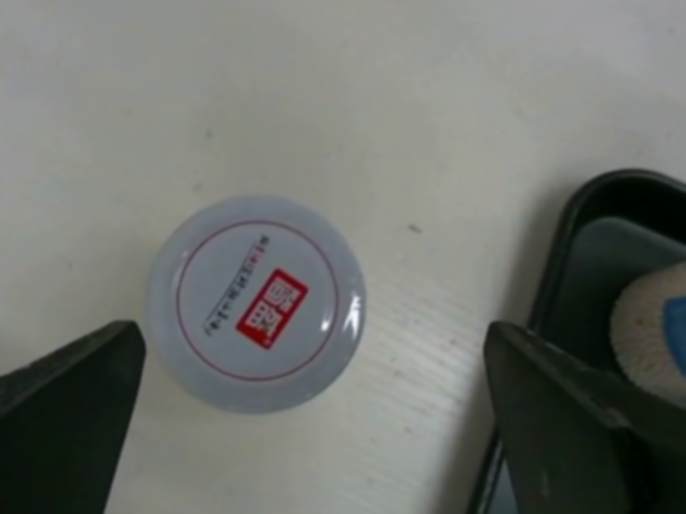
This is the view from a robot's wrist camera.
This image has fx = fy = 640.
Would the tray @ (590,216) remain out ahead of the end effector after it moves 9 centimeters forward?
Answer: yes
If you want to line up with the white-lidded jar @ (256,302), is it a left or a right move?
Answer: Left, no doubt.
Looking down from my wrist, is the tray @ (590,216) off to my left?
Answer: no
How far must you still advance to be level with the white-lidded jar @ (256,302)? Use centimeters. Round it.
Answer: Around 2 centimeters forward.
